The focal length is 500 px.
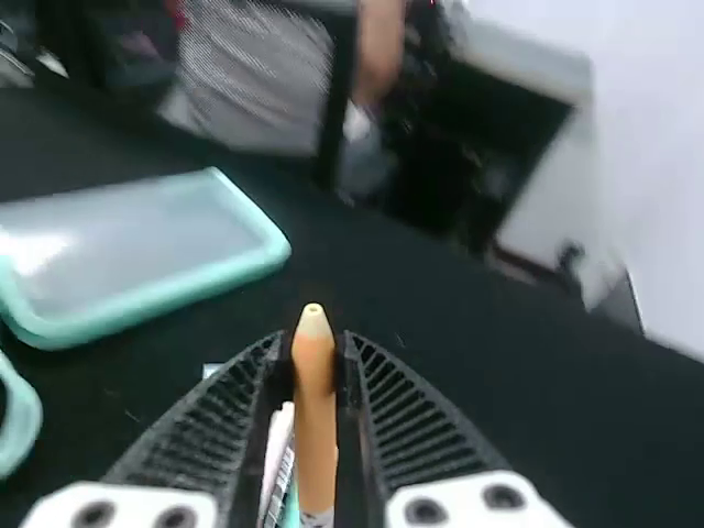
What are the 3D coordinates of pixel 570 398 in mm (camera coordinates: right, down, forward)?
(165, 105, 370)

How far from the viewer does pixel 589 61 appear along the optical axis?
1455mm

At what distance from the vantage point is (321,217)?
18.20 inches

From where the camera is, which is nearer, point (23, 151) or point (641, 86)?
point (23, 151)

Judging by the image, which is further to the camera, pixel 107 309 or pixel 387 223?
pixel 387 223

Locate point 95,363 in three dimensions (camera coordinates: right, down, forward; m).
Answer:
(-0.150, 0.064, 0.301)

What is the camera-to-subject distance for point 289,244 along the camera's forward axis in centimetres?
42.2

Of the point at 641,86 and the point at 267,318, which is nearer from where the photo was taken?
the point at 267,318

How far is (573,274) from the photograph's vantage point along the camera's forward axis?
155.0 cm

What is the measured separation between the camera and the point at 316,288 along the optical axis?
392mm

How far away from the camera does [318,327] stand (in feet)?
0.427

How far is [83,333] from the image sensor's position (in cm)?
31.3

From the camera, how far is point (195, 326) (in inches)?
13.29

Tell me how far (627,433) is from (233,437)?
360 mm

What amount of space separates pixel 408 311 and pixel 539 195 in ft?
4.747

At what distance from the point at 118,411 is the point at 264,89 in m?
0.497

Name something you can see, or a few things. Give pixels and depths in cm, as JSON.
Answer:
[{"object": "yellow pen", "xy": [314, 389], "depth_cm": 13.0}]

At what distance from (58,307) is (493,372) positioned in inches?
11.96
